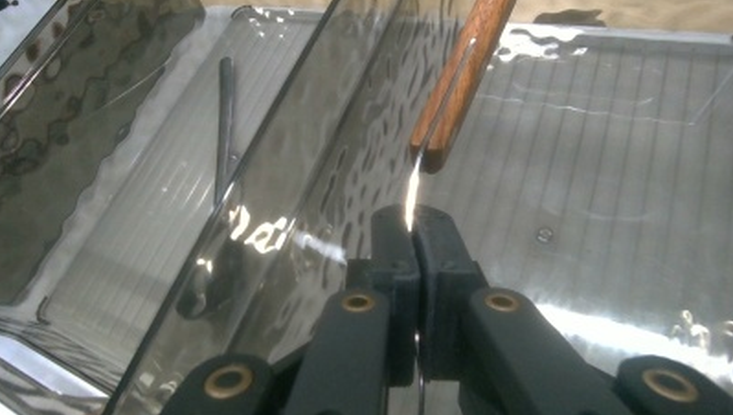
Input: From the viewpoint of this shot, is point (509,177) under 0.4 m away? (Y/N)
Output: Y
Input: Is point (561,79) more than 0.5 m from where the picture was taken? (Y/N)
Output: N
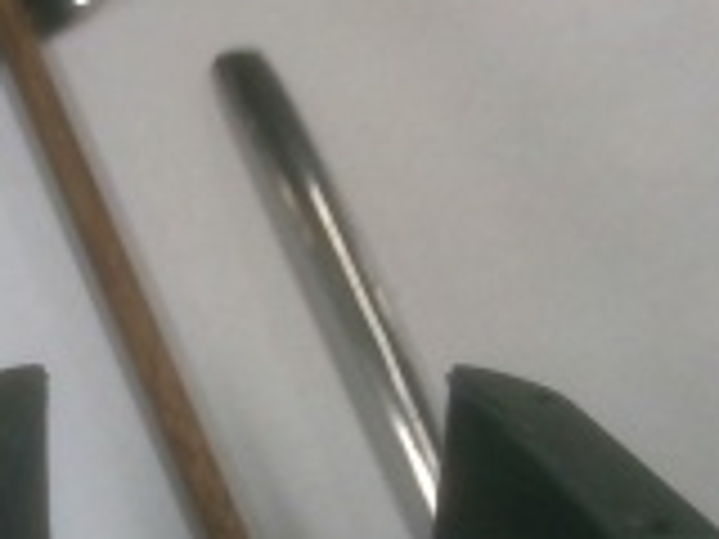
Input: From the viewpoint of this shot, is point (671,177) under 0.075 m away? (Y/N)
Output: N
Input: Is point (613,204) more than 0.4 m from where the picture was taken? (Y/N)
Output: N
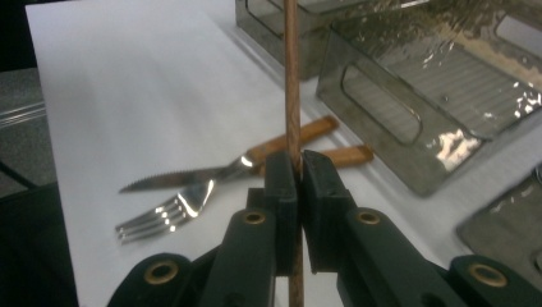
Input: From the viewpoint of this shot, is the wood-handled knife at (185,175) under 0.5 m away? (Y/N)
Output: Y
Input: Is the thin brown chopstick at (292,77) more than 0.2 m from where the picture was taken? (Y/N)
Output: N
